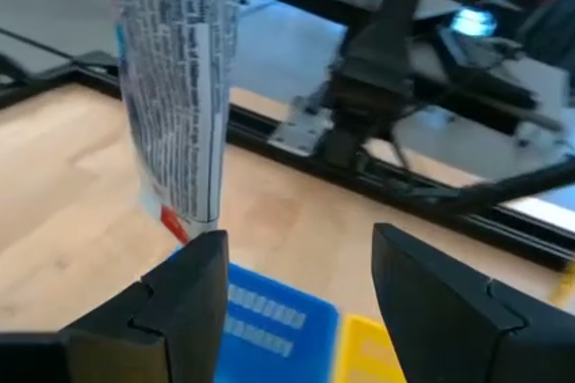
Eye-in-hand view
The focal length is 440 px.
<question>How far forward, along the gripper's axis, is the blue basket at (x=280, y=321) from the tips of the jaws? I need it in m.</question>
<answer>0.141m</answer>
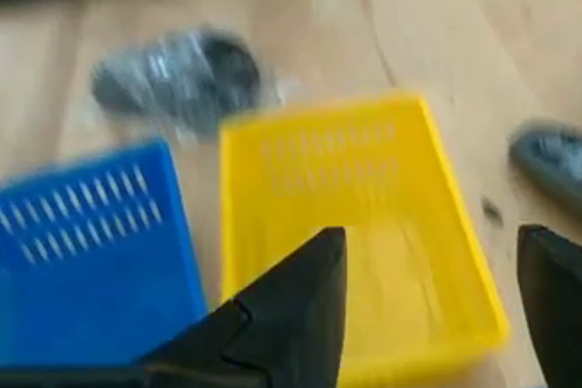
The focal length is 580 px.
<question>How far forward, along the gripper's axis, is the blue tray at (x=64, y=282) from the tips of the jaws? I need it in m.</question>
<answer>0.175m</answer>
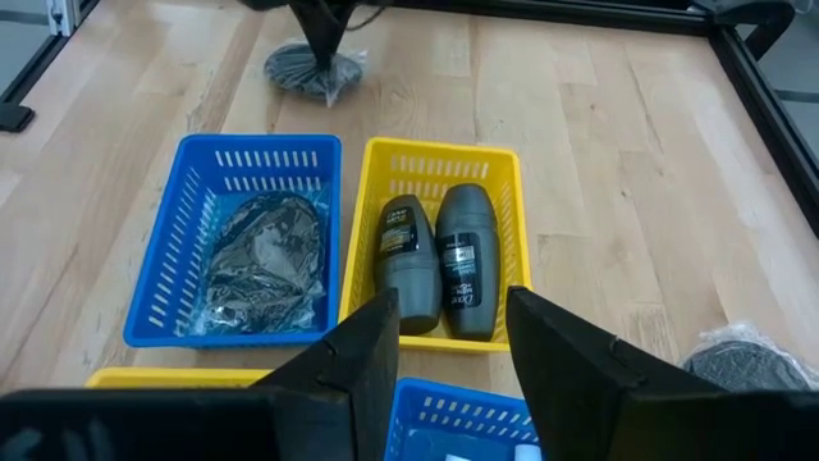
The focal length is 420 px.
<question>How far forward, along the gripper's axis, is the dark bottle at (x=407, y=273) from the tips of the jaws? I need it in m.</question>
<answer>0.144m</answer>
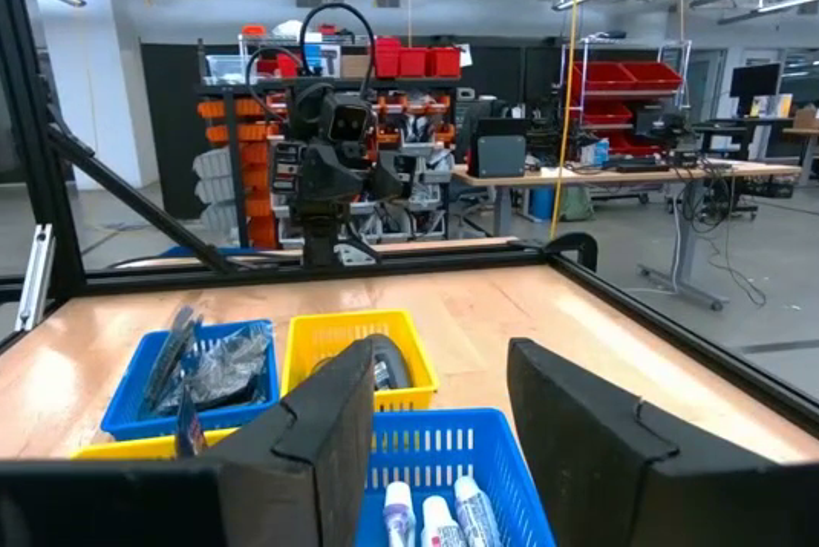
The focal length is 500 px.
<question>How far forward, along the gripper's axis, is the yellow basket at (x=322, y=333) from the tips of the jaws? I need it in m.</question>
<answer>0.335m</answer>
